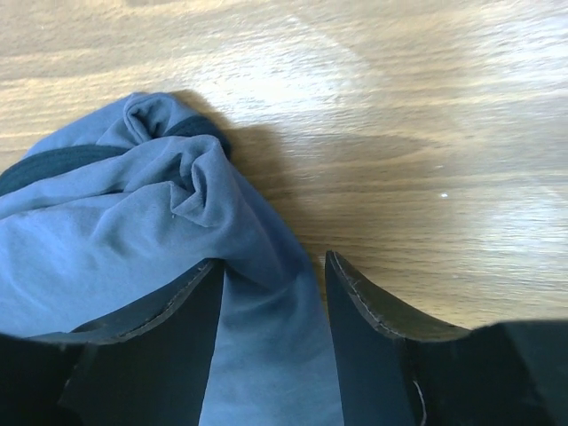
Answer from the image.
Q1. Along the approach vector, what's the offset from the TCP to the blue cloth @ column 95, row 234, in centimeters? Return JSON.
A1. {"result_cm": 1.0}

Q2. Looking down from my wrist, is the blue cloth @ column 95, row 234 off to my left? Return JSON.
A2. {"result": true}

